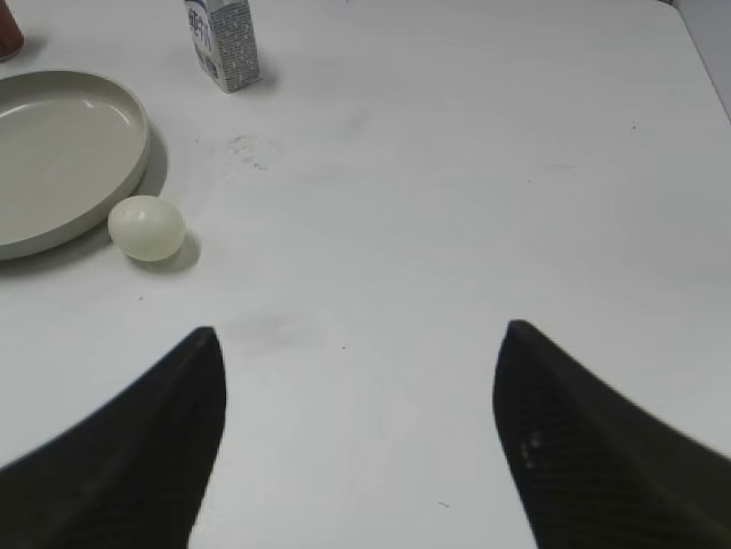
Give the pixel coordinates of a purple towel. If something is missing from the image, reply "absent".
absent

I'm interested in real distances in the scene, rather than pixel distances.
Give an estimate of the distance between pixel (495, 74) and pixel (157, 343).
37.9 centimeters

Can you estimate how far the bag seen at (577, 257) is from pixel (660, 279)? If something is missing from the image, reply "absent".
absent

